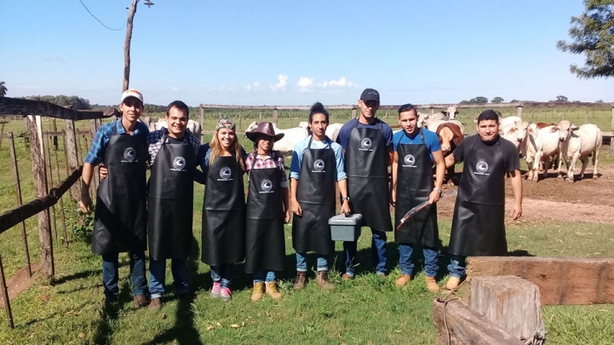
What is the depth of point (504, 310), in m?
1.542
